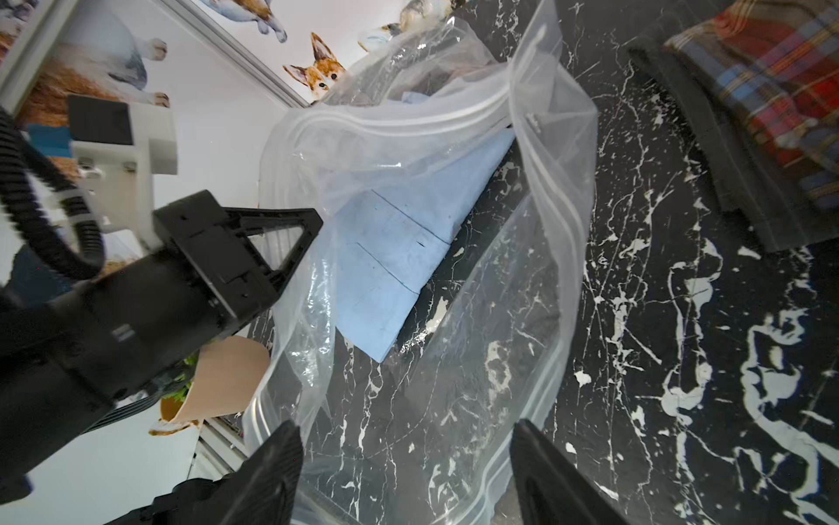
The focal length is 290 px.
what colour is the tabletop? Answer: it's black with white marble-like veins.
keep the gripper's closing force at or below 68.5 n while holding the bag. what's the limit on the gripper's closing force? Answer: 68.5 n
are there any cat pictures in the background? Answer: yes, there are
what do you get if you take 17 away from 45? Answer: 45 minus 17 is 28.
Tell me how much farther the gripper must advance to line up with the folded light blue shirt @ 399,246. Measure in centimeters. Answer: In the gripper's forward direction, the gap from the tips to the folded light blue shirt @ 399,246 measures 24.3 cm.
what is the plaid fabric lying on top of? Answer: a dark grey folded cloth
